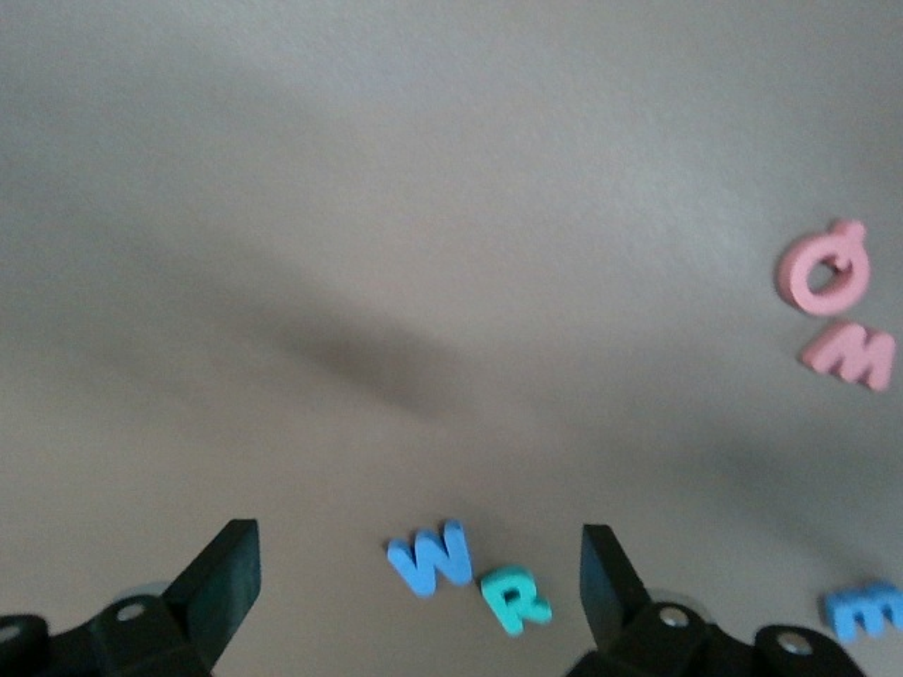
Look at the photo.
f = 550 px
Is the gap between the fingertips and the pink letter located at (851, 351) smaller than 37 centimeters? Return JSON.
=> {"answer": true}
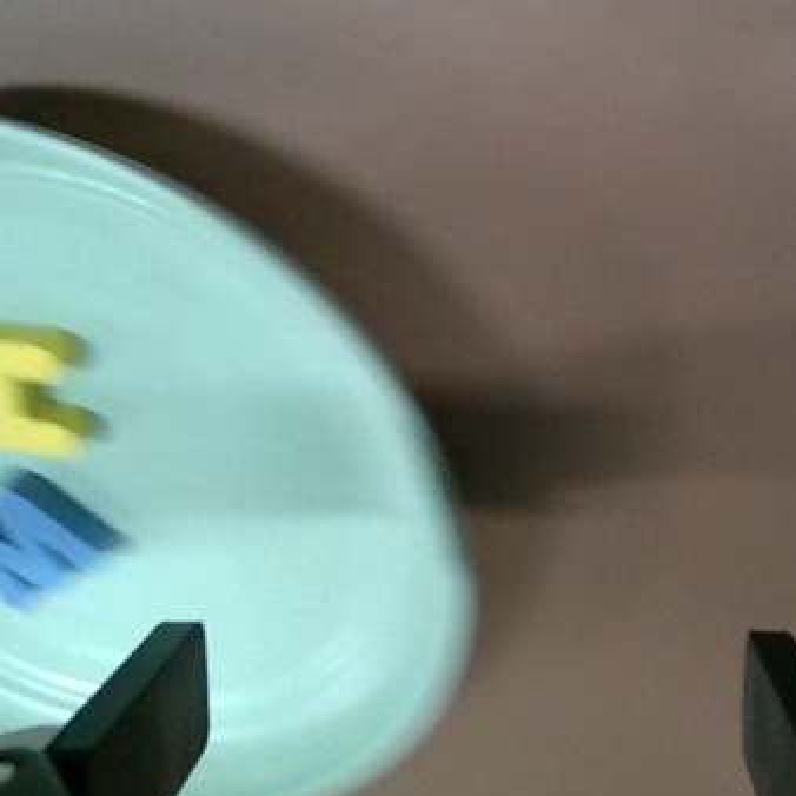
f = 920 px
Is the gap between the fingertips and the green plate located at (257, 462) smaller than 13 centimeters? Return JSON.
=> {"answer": true}
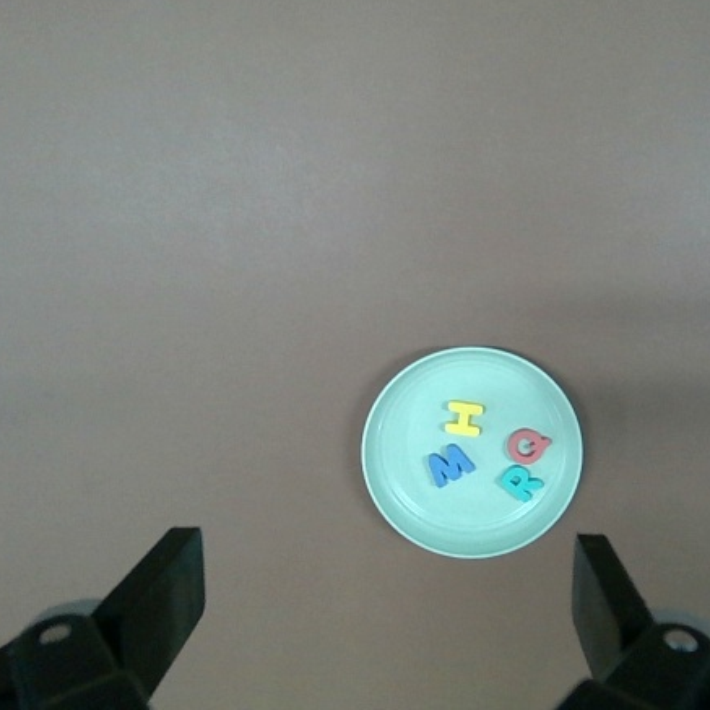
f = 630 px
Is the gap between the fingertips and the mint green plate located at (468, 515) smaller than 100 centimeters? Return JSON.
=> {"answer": true}
